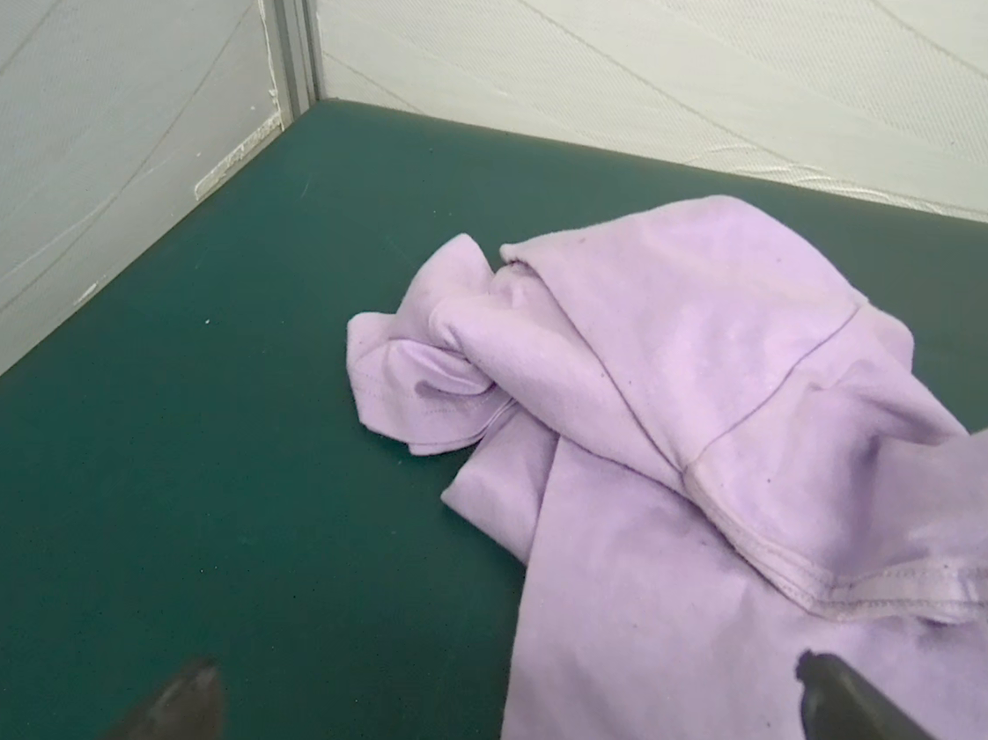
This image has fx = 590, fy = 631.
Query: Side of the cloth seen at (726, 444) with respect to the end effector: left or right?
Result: Right
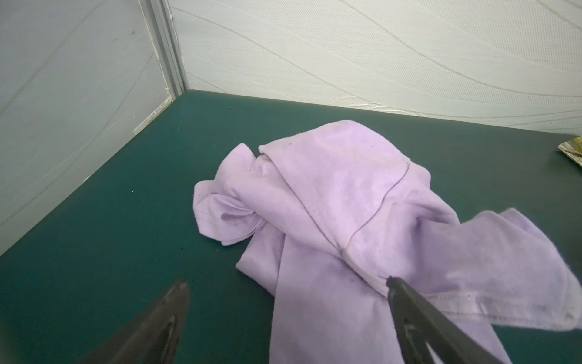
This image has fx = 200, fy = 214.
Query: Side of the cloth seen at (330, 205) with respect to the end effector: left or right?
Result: Right
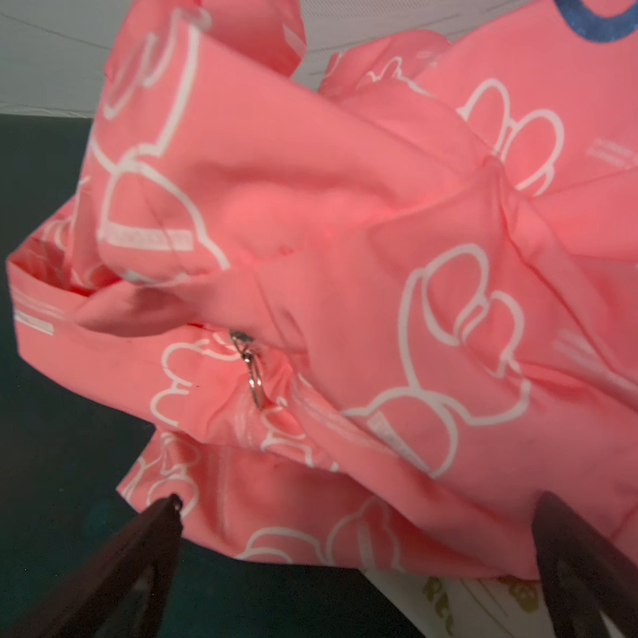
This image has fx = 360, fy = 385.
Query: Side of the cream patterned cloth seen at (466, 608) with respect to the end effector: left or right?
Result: Right
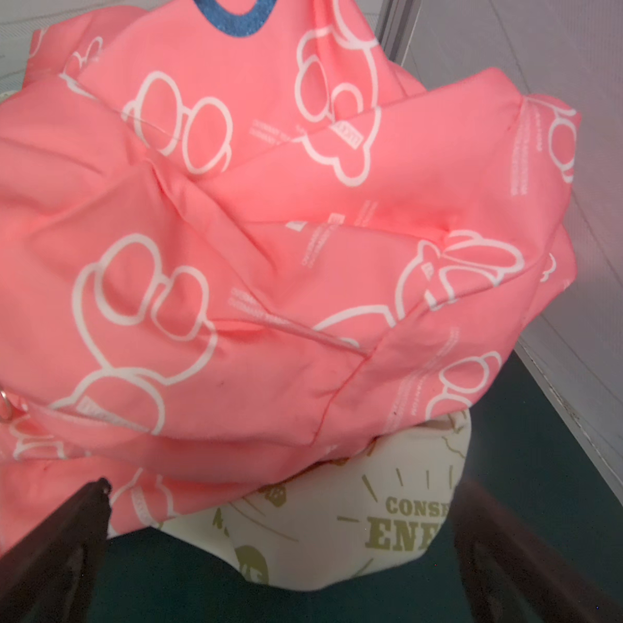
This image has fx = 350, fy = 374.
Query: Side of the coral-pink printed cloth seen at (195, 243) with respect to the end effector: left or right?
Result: Left
